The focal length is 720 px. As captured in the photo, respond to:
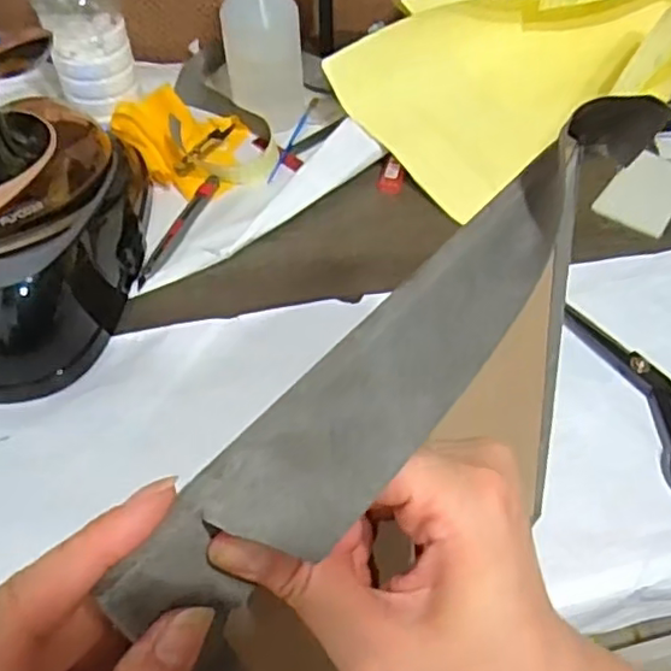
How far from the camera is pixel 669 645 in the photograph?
106.8cm

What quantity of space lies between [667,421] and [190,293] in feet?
1.369

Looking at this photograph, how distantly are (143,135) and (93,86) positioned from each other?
74 millimetres

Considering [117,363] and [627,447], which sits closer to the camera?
[627,447]

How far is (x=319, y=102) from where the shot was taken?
0.822 meters

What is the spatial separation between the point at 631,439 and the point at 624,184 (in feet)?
1.001

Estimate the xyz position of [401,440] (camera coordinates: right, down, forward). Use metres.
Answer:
(0.019, 0.031, 0.208)

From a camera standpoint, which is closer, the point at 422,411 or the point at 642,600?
the point at 422,411

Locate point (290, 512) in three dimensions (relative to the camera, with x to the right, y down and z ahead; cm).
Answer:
(-1.2, 4.8, 19.4)

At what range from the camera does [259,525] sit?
19.2cm

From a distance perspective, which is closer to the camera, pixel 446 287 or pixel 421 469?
pixel 421 469

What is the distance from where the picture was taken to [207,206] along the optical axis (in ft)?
2.342

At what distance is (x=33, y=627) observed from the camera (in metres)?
0.171

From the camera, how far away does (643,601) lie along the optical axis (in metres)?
0.479

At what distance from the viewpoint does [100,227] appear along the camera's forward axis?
0.670 m

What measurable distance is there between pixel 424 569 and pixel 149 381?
0.437 meters

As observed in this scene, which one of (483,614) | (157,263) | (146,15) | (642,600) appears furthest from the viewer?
(146,15)

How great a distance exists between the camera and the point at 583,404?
0.545 metres

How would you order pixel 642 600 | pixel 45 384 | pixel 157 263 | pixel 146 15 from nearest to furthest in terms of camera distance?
pixel 642 600 < pixel 45 384 < pixel 157 263 < pixel 146 15

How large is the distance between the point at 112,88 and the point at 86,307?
0.901 ft

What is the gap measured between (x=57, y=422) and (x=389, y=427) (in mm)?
435

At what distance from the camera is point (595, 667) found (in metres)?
0.235

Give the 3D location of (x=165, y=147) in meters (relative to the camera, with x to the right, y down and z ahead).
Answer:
(-0.169, -0.187, 0.742)
